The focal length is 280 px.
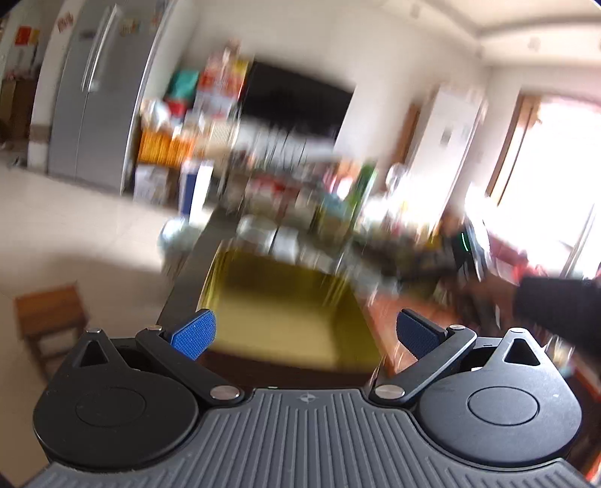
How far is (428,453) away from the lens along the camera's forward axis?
3.9 cm

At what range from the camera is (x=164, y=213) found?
1.988 meters

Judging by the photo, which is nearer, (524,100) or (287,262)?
(287,262)

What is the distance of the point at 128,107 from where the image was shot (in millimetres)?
1602

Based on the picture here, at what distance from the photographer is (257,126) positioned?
7.986ft

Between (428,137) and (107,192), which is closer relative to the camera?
(107,192)

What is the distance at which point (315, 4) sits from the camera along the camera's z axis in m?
2.054

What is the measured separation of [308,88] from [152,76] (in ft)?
4.589

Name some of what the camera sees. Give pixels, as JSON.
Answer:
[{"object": "dark sleeve", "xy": [559, 304]}, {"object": "wooden stool", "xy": [49, 319]}]

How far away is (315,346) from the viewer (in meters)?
0.473

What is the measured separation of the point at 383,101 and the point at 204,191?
1.934 meters

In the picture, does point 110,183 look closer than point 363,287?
No

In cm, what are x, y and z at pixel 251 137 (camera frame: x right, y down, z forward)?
(-53.0, -99.4, 247.2)

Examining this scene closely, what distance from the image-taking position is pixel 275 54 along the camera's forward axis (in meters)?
2.235

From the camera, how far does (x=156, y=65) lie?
62.57 inches

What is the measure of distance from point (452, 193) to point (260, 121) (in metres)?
2.031

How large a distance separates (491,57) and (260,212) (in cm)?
334.3

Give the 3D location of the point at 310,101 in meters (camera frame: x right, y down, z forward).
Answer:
(0.029, -1.329, 2.390)
